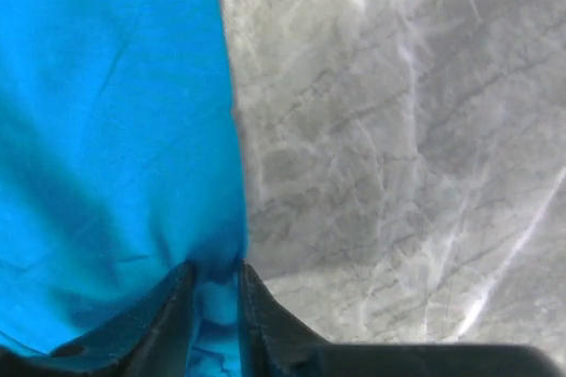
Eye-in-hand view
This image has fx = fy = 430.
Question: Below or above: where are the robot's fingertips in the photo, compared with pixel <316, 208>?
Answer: below

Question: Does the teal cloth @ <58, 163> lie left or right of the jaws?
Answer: left

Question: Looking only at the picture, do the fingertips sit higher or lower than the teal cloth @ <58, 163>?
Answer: lower

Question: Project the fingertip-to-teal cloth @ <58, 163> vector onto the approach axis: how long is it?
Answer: 1.5 centimeters

